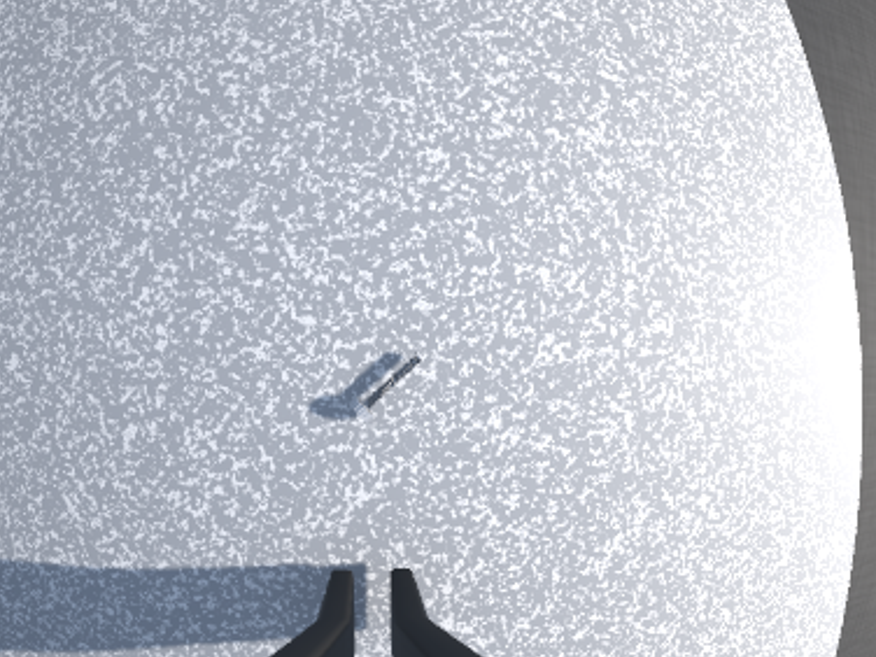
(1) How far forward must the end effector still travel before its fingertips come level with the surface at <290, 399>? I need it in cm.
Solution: 0.5
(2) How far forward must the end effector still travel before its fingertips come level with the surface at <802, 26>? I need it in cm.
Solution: 1.0
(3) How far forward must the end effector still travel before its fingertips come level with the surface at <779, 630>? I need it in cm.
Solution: 1.2
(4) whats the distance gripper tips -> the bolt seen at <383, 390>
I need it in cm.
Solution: 6.3
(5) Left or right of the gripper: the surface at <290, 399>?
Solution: left
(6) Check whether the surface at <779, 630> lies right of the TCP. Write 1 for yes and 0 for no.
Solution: 1
